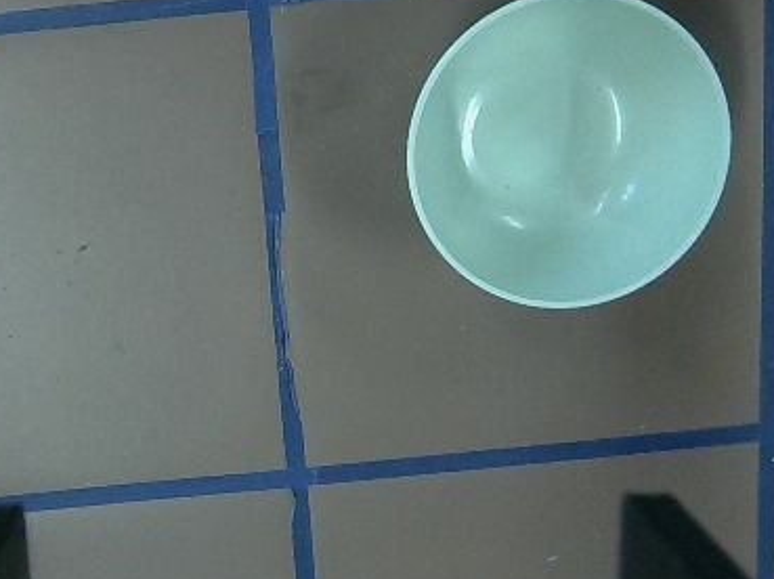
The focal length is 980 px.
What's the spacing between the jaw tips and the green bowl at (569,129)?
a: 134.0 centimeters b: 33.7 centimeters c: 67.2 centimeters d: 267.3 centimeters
b

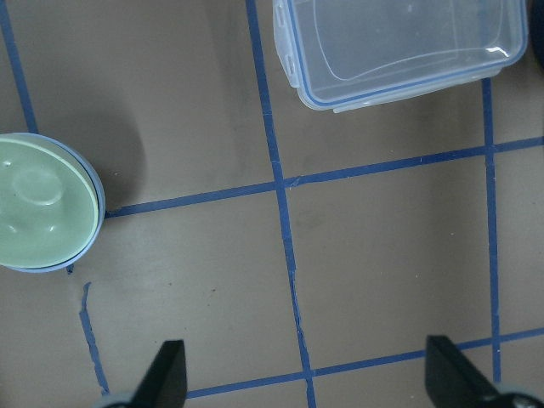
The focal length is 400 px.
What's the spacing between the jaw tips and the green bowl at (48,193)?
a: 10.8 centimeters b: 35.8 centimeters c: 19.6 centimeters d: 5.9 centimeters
b

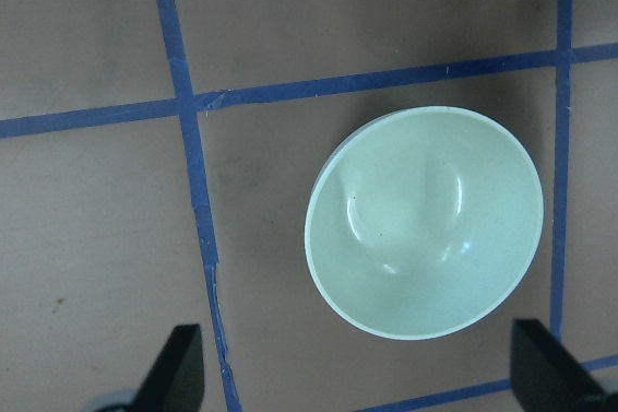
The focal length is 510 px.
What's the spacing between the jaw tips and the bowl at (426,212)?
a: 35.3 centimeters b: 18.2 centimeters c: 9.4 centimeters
b

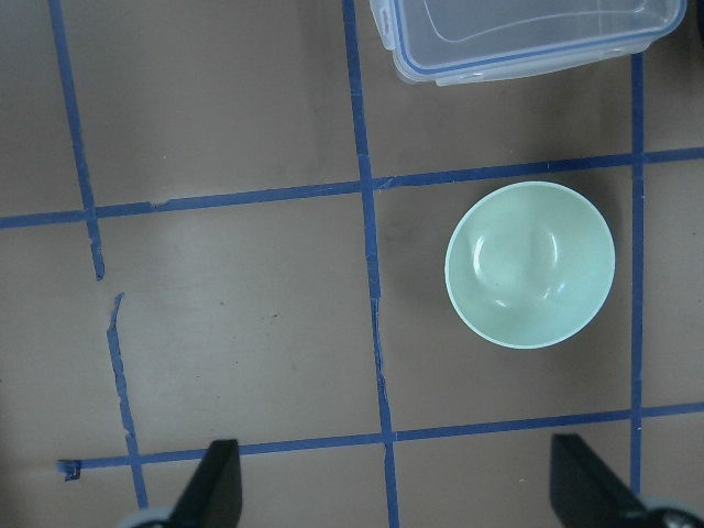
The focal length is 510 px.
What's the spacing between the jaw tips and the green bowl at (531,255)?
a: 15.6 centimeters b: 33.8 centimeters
b

